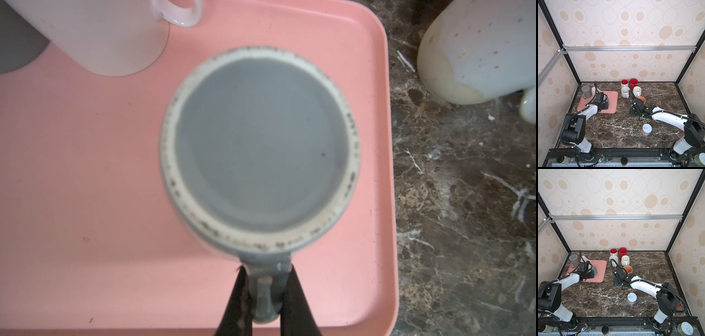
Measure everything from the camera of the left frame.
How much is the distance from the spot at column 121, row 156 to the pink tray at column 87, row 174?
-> 0.025 m
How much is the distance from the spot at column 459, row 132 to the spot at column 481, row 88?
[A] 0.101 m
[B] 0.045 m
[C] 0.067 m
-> B
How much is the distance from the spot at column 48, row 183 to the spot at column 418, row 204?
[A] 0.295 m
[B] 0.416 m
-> A
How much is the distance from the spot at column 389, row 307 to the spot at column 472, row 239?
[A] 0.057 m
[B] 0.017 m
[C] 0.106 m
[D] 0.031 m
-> C
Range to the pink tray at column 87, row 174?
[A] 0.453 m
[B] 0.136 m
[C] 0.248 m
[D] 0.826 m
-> B
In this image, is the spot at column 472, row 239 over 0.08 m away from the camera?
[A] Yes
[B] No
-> A
